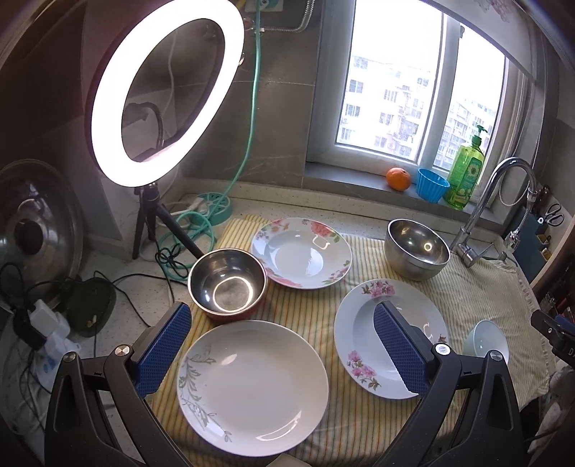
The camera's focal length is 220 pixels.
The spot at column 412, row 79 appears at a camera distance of 44.9 cm.
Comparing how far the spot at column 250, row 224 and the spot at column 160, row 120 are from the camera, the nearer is the spot at column 160, row 120.
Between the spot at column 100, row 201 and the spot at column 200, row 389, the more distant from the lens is the spot at column 100, row 201.
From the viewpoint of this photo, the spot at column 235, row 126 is 49.5 cm away.
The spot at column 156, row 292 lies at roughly 35.6 cm from the camera.
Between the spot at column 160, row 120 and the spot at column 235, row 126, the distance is 29.7 cm.
